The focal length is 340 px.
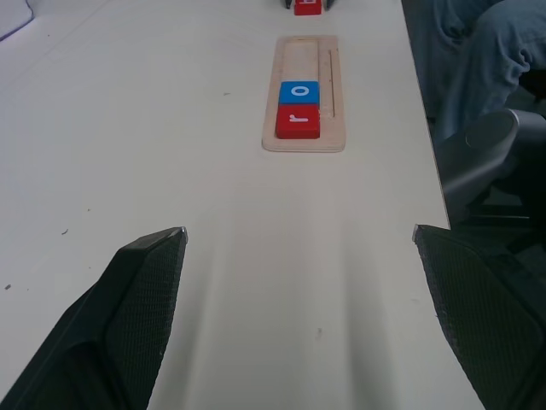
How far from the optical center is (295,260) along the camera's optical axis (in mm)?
181

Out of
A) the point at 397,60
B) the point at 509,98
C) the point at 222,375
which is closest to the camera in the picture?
the point at 222,375

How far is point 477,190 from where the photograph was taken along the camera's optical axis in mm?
370

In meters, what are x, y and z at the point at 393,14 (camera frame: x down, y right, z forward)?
(-0.203, 0.128, 0.348)

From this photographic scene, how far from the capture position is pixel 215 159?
231 mm

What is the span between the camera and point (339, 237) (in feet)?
0.618

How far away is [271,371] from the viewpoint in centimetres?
14.8

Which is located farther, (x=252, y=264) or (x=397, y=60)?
(x=397, y=60)

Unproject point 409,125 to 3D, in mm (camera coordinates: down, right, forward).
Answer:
(-60, 101, 243)

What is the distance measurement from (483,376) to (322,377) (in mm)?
85

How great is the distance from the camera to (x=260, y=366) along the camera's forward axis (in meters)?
0.149

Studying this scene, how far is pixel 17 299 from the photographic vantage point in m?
0.174

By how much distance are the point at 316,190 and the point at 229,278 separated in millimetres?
77

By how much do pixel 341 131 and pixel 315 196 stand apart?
0.061m

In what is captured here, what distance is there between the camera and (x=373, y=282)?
17.1cm

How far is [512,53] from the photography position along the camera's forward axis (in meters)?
0.711

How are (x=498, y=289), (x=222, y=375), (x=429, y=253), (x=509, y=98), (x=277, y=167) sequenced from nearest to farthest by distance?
(x=498, y=289) < (x=429, y=253) < (x=222, y=375) < (x=277, y=167) < (x=509, y=98)

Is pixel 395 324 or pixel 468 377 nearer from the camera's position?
pixel 468 377

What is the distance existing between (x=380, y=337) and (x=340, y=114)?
162 millimetres

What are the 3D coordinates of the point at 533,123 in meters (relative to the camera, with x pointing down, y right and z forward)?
(-0.086, 0.267, 0.336)

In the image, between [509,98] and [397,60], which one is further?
[509,98]

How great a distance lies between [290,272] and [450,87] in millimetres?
867

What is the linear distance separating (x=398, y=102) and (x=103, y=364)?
26.3 cm
